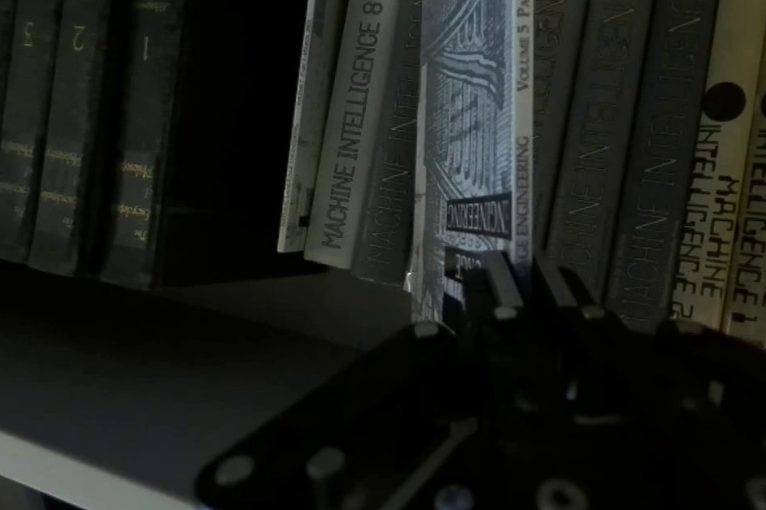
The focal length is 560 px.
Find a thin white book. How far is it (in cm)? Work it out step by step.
Position in the image: (365, 53)
Opposite edges: (331, 93), (381, 102)
Apparent span = sqrt((381 - 331)^2 + (102 - 93)^2) = 51 px
Actual span ≈ 3.8 cm
Distance = focal length * actual span / apparent span = 560 * 3.8 / 51 = 41.7 cm
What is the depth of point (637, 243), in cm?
34.5
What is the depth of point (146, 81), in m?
0.365
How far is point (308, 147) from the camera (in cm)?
39.2
